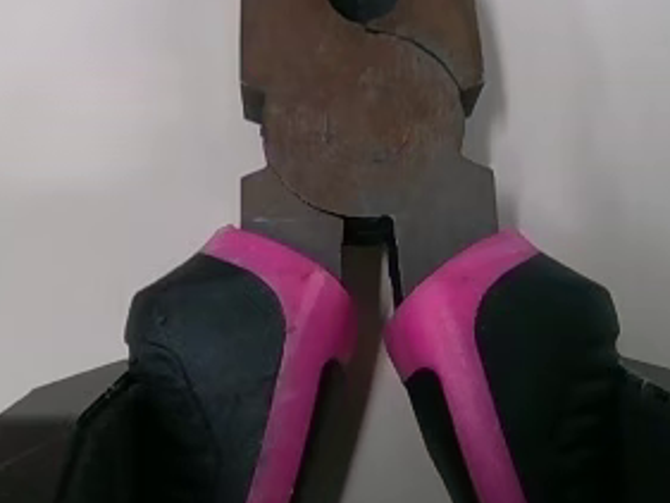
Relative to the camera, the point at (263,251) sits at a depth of 9.6 centimetres.
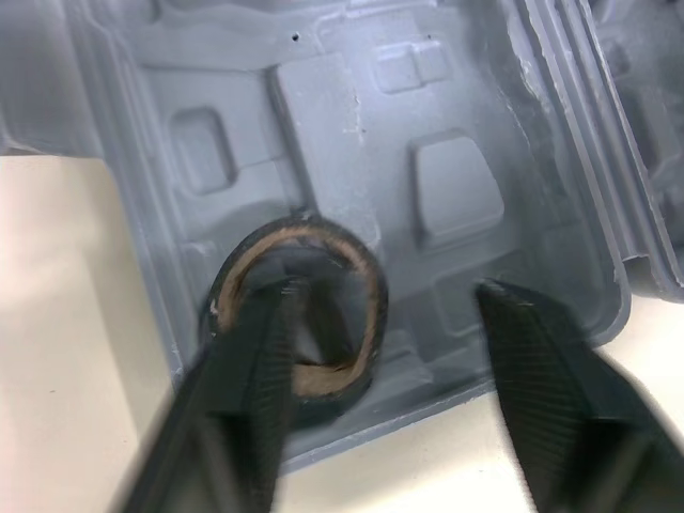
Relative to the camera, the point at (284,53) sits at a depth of 11.6 centimetres.
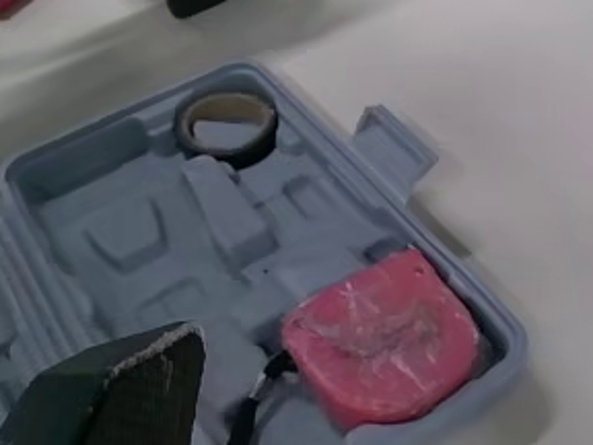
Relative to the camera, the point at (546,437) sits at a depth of 23.7 centimetres.
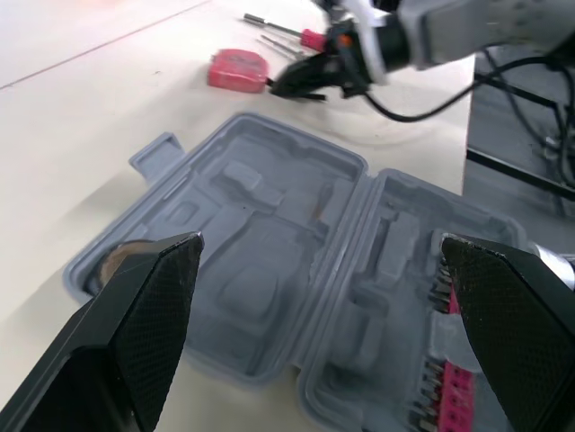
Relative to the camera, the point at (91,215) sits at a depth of 22.1 centimetres.
